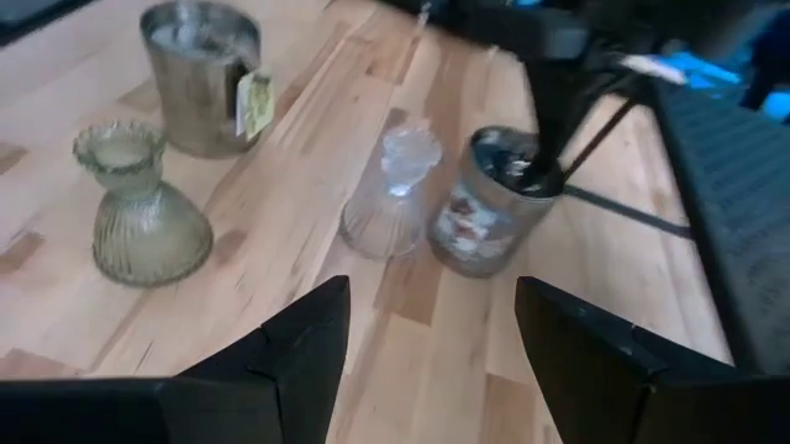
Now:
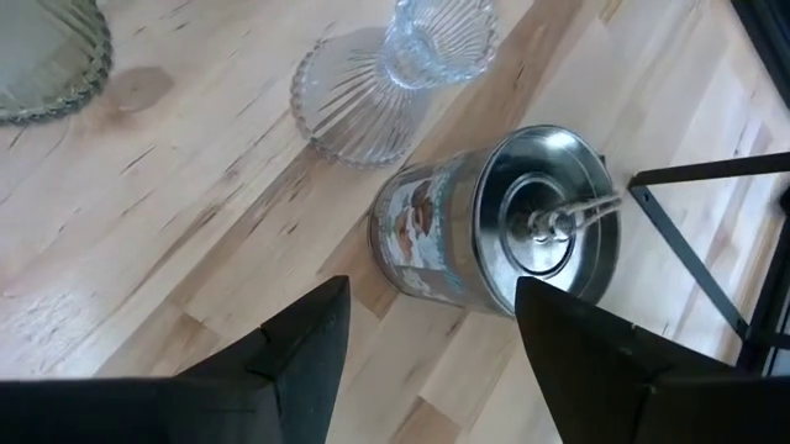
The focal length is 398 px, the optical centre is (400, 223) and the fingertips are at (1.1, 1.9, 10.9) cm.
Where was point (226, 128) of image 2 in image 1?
[283, 247]
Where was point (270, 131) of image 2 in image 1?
[308, 239]
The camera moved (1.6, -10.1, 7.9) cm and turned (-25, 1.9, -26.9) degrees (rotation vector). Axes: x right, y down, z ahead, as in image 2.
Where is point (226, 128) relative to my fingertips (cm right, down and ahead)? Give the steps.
Same point in image 1: (283, 247)
Lens distortion: small
With the camera's turn undone = (283, 247) rotated by (25, -1.9, 26.9) degrees = (301, 3)
Parallax in y = 3 - 128 = -125 px
Pixels from centre = 3 - 223 = -220 px
Depth = (focal length * move down - pixels from centre * move ahead) / parallax = (398 * (-10.1) - (-220) * 7.9) / (-125) = (-4019.8 - (-1738)) / (-125) = -2281.8 / (-125) = 18.3 cm
Right of the camera = (x - centre x) * depth / focal length = (226 - 400) * 18.3 / 398 = -8.0 cm
Down from the camera = (y - centre y) * depth / focal length = (128 - 223) * 18.3 / 398 = -4.4 cm
From the fingertips = (right, down, depth) - fingertips = (-8.0, -4.4, 18.3) - (1.1, 1.9, 10.9) = (-9.1, -6.3, 7.4) cm
Between the fingers? no
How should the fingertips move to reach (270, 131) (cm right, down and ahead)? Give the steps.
Same point in image 1: (308, 239)
Lens distortion: small
With the camera's turn undone = (308, 239) rotated by (25, -1.9, 26.9) degrees = (330, 8)
Parallax in y = 8 - 131 = -123 px
Pixels from centre = 8 - 223 = -215 px
Depth = (focal length * move down - pixels from centre * move ahead) / parallax = (398 * (-10.1) - (-215) * 7.9) / (-123) = (-4019.8 - (-1698.5)) / (-123) = -2321.3 / (-123) = 18.9 cm
Right of the camera = (x - centre x) * depth / focal length = (270 - 400) * 18.9 / 398 = -6.2 cm
Down from the camera = (y - centre y) * depth / focal length = (131 - 223) * 18.9 / 398 = -4.4 cm
From the fingertips = (right, down, depth) - fingertips = (-6.2, -4.4, 18.9) - (1.1, 1.9, 10.9) = (-7.3, -6.3, 8.0) cm
Between the fingers? no
